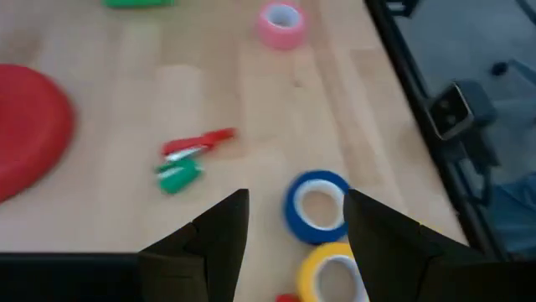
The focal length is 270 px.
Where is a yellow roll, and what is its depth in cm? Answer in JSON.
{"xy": [336, 251], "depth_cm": 21.9}
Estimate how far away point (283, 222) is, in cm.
25.0
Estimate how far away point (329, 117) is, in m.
0.305
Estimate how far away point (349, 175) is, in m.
0.275
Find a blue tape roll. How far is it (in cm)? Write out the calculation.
Location: (321, 180)
Endpoints: (314, 243), (318, 170)
Size in pixels = √((318 − 314)² + (243 − 170)²) = 73 px
Physical size ≈ 6.4 cm
Distance = focal length × physical size ÷ size in pixels = 270 × 6.4 ÷ 73 = 23.7 cm
